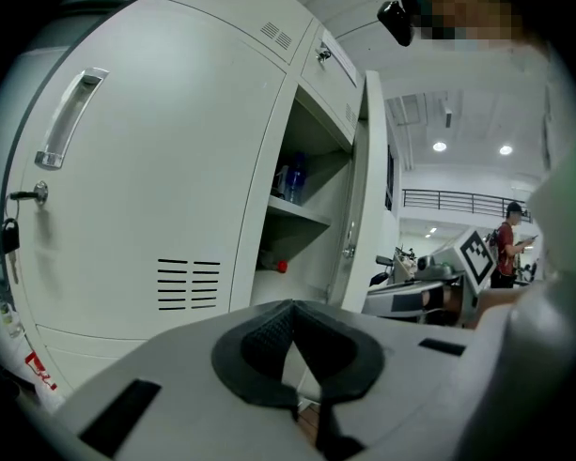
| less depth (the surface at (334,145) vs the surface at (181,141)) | The surface at (181,141) |
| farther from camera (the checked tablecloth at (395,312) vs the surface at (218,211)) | No checked tablecloth in this image |
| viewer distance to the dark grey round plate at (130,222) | Not in this picture |
